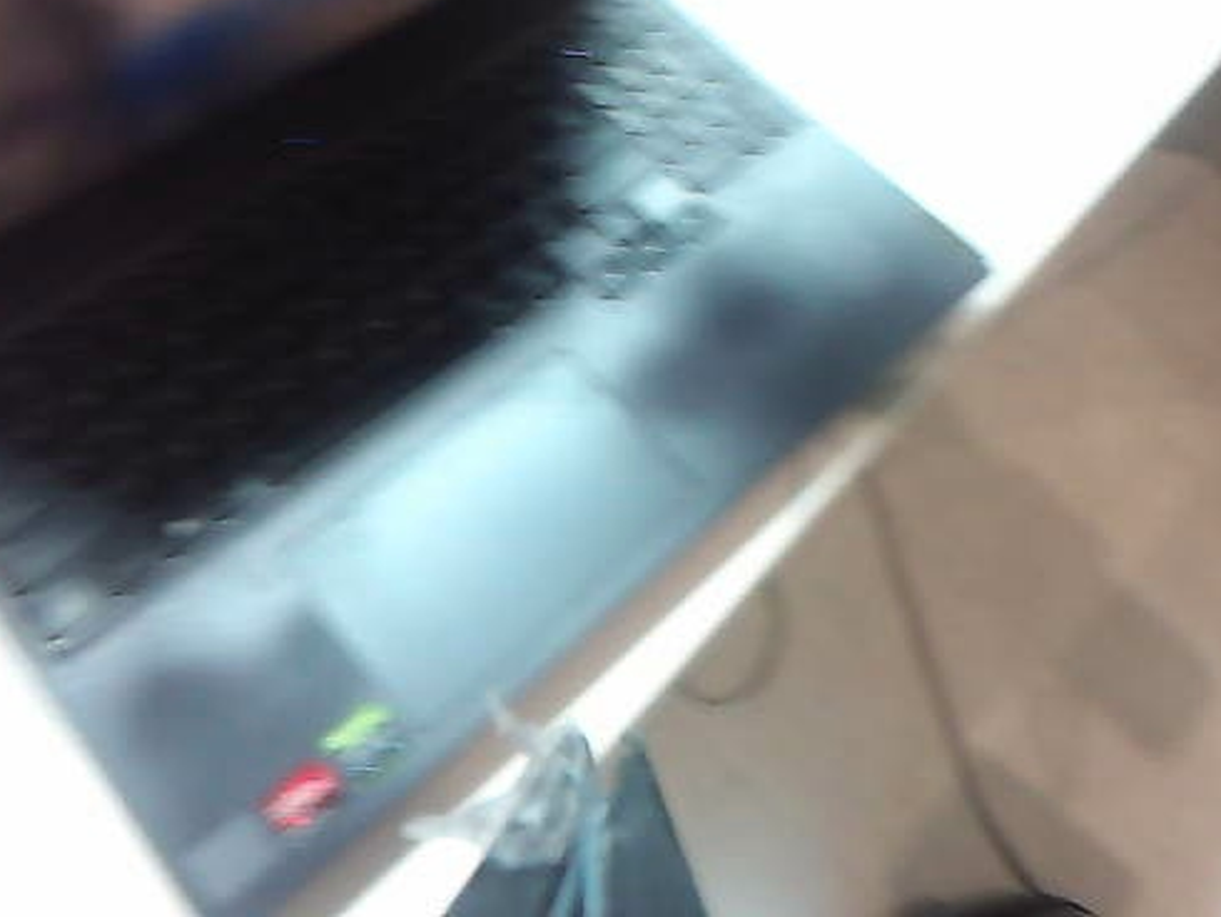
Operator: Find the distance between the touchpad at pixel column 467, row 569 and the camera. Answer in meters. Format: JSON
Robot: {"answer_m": 0.376}
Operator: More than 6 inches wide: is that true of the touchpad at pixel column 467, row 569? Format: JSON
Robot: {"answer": false}
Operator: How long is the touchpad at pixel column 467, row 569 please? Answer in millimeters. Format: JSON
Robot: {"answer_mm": 120}
